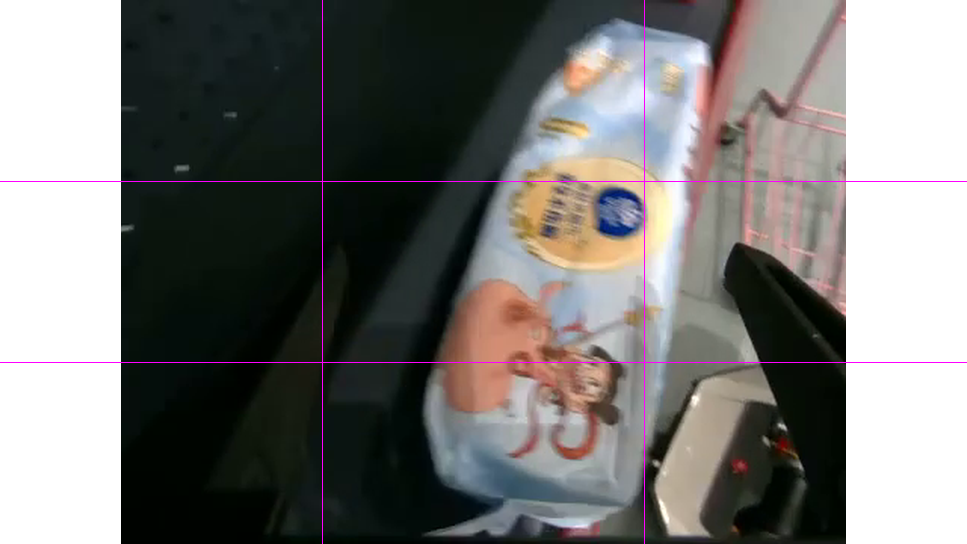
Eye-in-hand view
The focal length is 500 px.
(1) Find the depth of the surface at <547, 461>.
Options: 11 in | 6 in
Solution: 6 in
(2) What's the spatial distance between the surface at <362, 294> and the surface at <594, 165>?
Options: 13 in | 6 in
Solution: 6 in
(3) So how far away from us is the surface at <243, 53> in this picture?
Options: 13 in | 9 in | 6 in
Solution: 13 in
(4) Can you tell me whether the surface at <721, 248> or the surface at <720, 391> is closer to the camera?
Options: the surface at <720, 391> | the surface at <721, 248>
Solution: the surface at <720, 391>
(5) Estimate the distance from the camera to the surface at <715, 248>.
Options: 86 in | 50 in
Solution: 50 in
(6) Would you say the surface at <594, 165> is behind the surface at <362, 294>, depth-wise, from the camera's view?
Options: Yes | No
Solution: No
